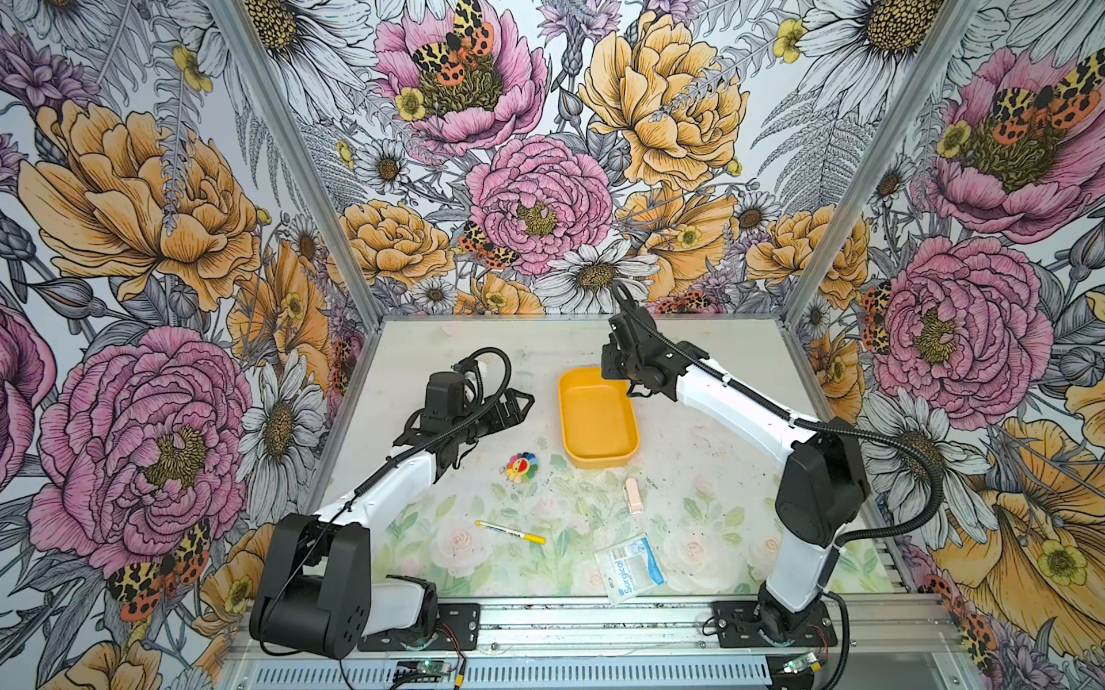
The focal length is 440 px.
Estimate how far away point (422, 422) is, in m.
0.69
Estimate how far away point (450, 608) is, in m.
0.77
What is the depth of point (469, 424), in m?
0.63
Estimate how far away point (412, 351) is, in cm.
116.6
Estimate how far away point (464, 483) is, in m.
0.93
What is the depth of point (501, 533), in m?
0.85
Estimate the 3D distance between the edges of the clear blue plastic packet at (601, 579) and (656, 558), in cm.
11.0
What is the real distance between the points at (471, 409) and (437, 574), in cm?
32.5
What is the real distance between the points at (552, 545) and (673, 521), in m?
0.25
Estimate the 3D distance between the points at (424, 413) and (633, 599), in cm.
49.7
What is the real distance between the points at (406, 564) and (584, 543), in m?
0.34
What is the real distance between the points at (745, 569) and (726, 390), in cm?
45.2
